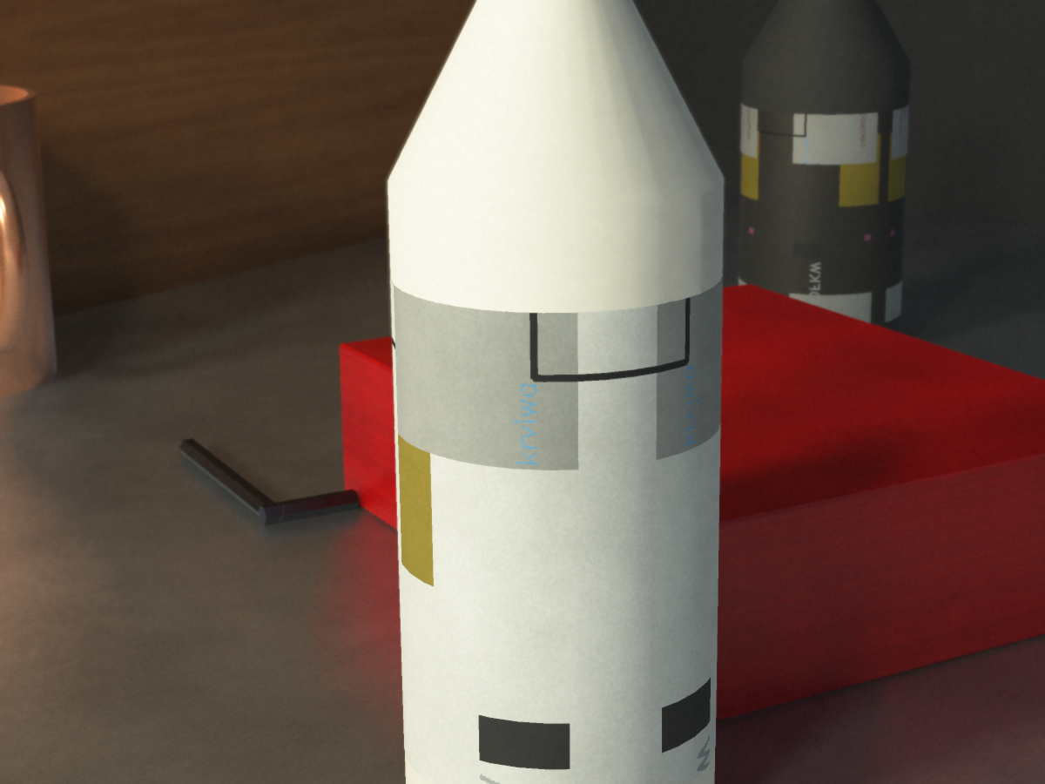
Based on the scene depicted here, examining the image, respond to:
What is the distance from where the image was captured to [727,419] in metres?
0.559

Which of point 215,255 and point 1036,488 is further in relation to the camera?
point 215,255

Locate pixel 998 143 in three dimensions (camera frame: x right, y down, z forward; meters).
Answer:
(0.248, -0.130, 1.072)

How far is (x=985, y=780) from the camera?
46.2cm

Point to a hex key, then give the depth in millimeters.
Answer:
(259, 499), 638 millimeters

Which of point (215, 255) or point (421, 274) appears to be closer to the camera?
point (421, 274)

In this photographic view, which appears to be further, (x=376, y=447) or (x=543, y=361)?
(x=376, y=447)

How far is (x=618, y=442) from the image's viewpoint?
398 millimetres

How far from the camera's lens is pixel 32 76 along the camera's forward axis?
0.877 meters

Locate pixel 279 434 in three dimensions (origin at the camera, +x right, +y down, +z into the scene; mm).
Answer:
(-85, 15, 724)

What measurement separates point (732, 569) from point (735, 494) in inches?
0.88

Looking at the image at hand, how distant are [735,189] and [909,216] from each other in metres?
0.119

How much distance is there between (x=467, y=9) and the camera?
3.570ft

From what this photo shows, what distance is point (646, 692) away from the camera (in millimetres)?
415

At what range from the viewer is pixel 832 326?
2.152 ft

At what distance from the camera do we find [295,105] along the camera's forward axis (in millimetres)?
1001

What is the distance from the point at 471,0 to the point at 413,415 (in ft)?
2.331
